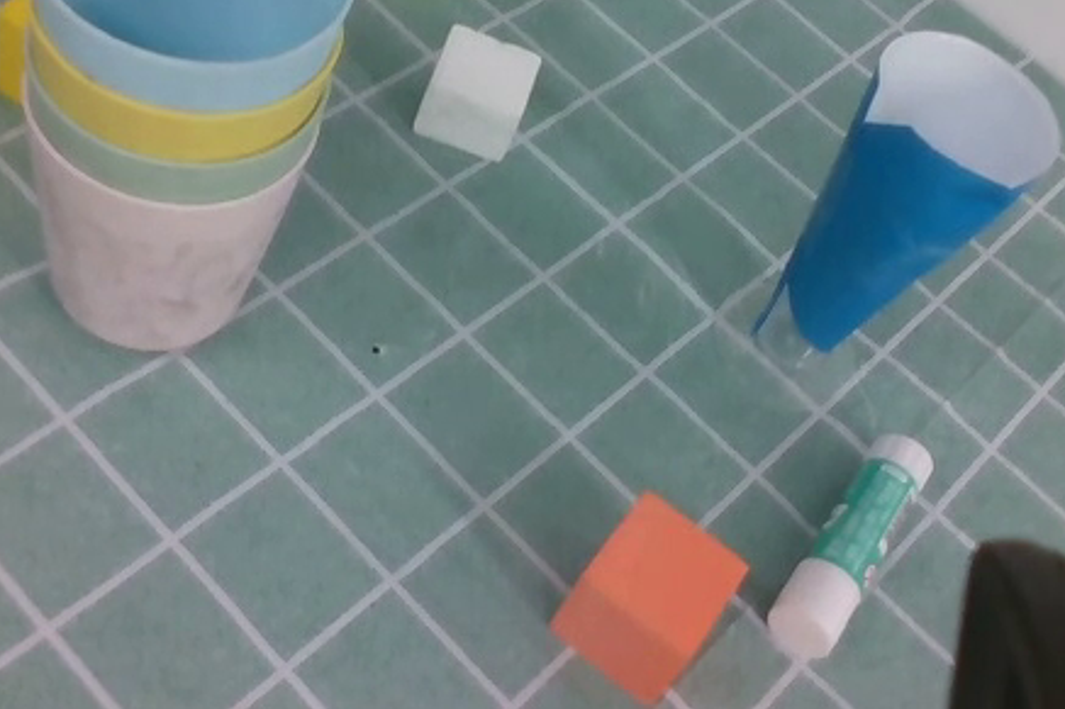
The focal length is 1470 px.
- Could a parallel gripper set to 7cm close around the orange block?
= Yes.
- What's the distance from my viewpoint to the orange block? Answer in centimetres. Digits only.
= 39.1
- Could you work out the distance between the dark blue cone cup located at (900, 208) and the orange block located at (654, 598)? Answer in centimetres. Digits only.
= 13.0
